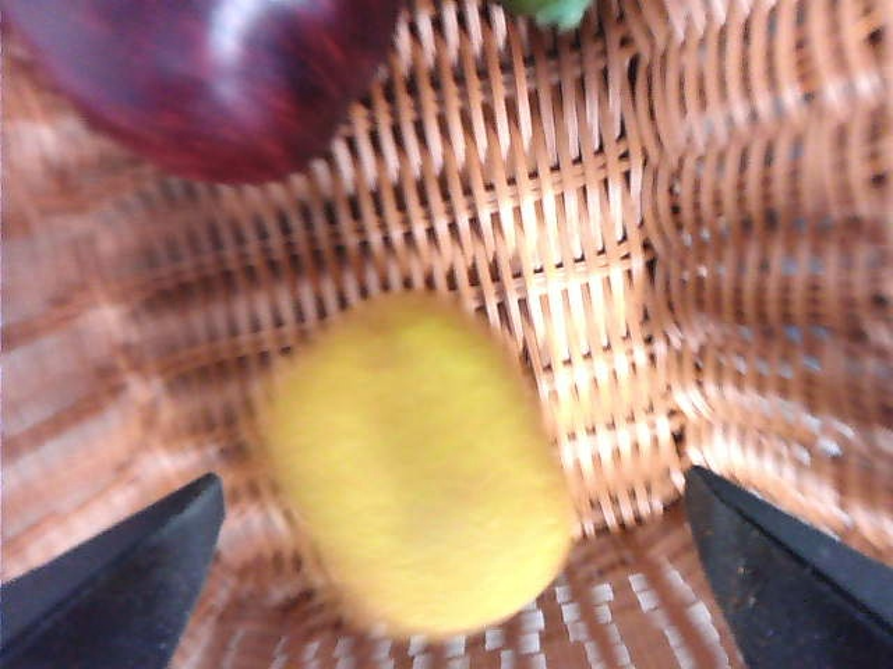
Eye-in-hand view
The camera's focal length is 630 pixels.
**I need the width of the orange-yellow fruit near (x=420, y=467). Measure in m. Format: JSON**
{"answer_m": 0.054}

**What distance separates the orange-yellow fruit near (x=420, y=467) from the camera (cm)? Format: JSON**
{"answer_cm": 11.6}

